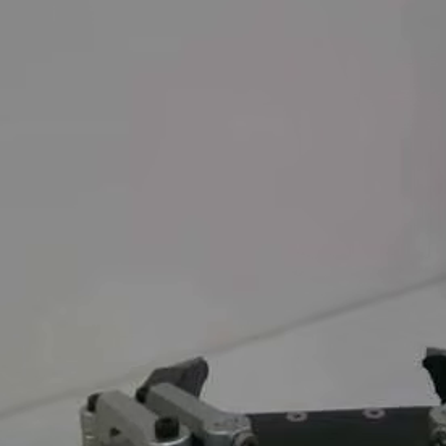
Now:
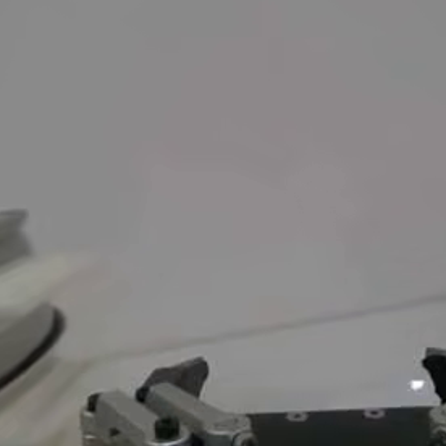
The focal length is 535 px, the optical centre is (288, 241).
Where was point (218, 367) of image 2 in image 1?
hidden
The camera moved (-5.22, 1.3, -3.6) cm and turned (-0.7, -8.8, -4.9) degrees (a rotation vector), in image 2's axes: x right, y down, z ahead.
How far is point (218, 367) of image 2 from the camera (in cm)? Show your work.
Match in image 1: hidden, so can't triangulate
Depth by eye ≈ 57.8 cm
